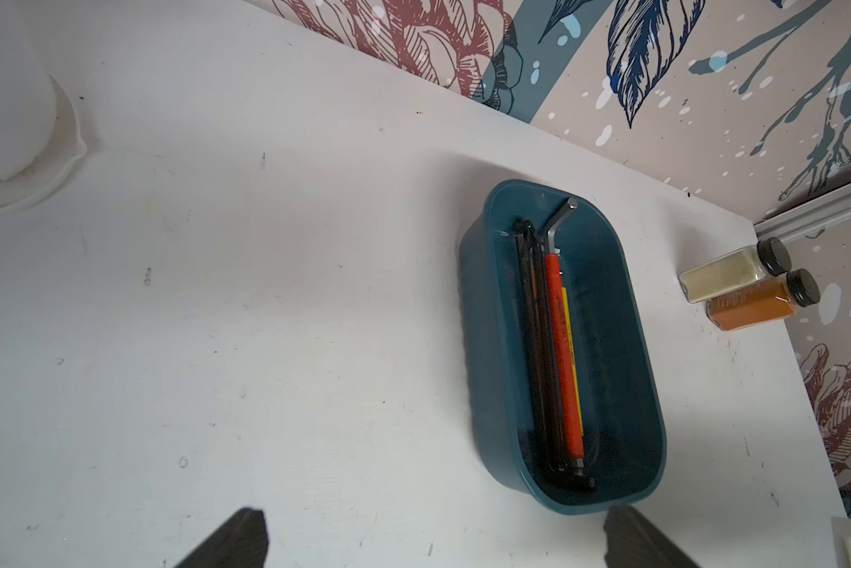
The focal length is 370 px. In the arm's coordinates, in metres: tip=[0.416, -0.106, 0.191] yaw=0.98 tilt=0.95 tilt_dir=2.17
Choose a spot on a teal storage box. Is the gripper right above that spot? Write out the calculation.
Teal storage box: at (618, 390)
Going straight down, the gripper lands at: (313, 490)
Offset right in the picture ≈ 0.258 m
Offset up in the picture ≈ 0.075 m
Picture right, in the arm's axes = (cos(yaw), sin(yaw)) = (cos(0.98), sin(0.98)) = (0.557, 0.830)
Picture up, in the arm's axes = (-sin(yaw), cos(yaw)) = (-0.830, 0.557)
Move = offset right × picture right + offset up × picture up = 0.258 × (0.557, 0.830) + 0.075 × (-0.830, 0.557) = (0.081, 0.256) m
Goal = tip + move = (0.416, -0.106) + (0.081, 0.256) = (0.497, 0.150) m
Distance to move = √(0.081² + 0.256²) = 0.269 m
Lined up (within 0.02 m)? 0.269 ≥ 0.02, so no
